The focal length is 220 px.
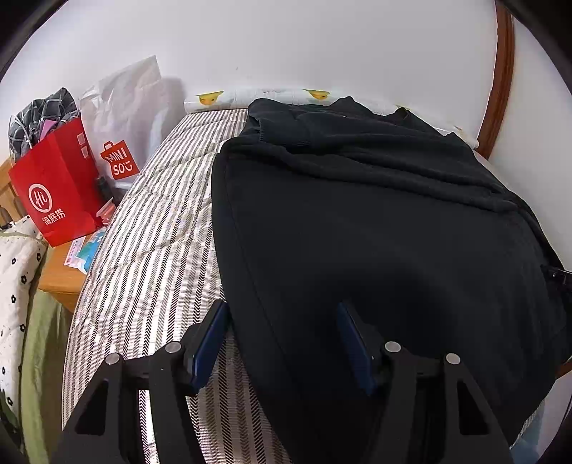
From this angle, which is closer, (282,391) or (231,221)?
(282,391)

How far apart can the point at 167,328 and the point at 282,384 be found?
7.2 centimetres

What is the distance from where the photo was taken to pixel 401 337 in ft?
0.36

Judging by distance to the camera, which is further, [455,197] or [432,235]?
[455,197]

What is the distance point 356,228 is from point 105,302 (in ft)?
0.63

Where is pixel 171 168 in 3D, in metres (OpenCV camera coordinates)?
(-0.135, -0.096, 0.233)

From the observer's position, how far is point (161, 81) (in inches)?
12.49

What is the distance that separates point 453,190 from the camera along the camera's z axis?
216 mm

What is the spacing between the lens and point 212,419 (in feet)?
0.26

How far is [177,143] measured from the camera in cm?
28.3

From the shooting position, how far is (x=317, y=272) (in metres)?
0.14

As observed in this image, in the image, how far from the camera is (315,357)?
0.10m

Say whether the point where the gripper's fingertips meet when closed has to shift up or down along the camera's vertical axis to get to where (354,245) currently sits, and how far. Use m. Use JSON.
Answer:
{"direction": "up", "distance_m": 0.036}

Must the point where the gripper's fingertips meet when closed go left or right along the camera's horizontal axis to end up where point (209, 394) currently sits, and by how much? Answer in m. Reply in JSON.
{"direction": "left", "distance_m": 0.037}

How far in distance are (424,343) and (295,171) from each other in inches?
7.10

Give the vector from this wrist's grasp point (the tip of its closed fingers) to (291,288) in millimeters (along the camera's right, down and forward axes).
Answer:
(5, -11, -3)

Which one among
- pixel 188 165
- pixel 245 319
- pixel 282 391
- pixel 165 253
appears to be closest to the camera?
pixel 282 391

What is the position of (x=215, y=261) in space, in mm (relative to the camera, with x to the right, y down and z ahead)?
(-46, 10, 146)

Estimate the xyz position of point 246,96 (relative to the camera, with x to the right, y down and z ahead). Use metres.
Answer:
(-0.078, -0.318, 0.384)

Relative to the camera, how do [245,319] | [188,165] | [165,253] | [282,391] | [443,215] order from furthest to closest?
[188,165], [443,215], [165,253], [245,319], [282,391]

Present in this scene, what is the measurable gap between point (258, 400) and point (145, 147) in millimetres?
490

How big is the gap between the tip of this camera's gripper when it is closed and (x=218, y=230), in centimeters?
7.1

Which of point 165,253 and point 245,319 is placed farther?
point 165,253

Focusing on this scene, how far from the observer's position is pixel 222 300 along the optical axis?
11.5 cm

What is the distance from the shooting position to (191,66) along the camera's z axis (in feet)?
1.13

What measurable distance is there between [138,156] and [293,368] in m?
0.48
